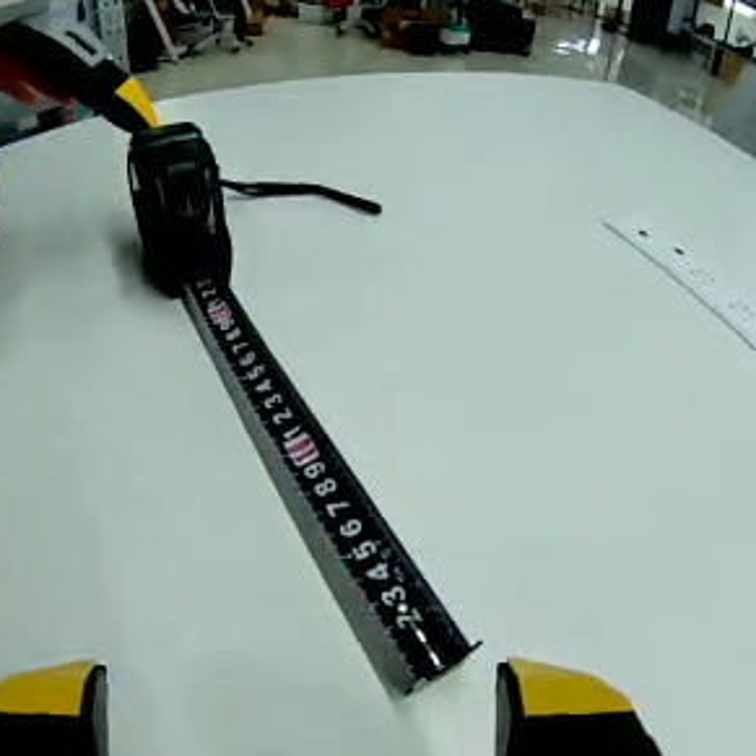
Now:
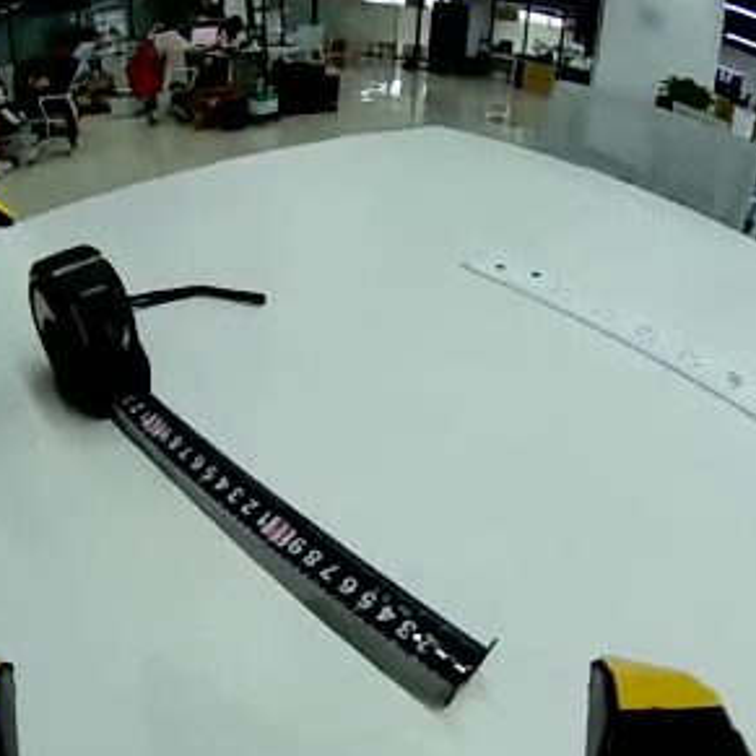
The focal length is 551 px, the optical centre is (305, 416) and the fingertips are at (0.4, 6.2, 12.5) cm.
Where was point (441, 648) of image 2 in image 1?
[422, 628]
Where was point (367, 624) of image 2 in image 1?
[353, 578]
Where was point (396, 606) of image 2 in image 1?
[391, 566]
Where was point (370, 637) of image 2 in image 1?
[351, 594]
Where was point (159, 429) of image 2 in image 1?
[222, 318]
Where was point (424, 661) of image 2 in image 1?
[397, 638]
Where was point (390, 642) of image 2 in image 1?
[370, 606]
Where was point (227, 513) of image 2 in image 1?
[257, 417]
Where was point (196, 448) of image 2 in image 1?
[250, 344]
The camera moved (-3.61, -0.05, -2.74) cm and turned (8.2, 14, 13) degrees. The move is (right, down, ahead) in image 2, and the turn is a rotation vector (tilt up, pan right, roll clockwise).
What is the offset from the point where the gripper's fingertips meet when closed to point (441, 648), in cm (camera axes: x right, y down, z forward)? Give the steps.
Same point in image 1: (422, 628)
Lens distortion: large, but it mostly cancels out here
Without the rotation = (422, 628) rotated by (-8.2, -14, -13) degrees = (345, 697)
Disparity in x = 345 − 441 = -96 px
Pixels from centre = 345 − 305 = 40 px
Depth = (focal length × move right − pixels from centre × move ahead) / disparity = (551 × (-3.61) − 40 × (-2.74)) / (-96) = (-1989.11 − (-109.6)) / (-96) = -1879.51 / (-96) = 19.6 cm
Right of the camera ≈ 5.3 cm
Down from the camera ≈ 9.0 cm
From the fingertips = (right, down, depth) − fingertips = (5.3, 9.0, 19.6) − (0.4, 6.2, 12.5) = (4.9, 2.8, 7.1) cm
Between the fingers? no
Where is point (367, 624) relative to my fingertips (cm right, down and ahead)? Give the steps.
Same point in image 1: (353, 578)
Lens distortion: small
Without the rotation = (353, 578) rotated by (-8.2, -14, -13) degrees = (264, 667)
Disparity in x = 264 − 367 = -103 px
Pixels from centre = 264 − 305 = -41 px
Depth = (focal length × move right − pixels from centre × move ahead) / disparity = (551 × (-3.61) − (-41) × (-2.74)) / (-103) = (-1989.11 − 112.34) / (-103) = -2101.45 / (-103) = 20.4 cm
Right of the camera ≈ 2.4 cm
Down from the camera ≈ 8.2 cm
From the fingertips = (right, down, depth) − fingertips = (2.4, 8.2, 20.4) − (0.4, 6.2, 12.5) = (2.0, 2.0, 7.9) cm
Between the fingers? no
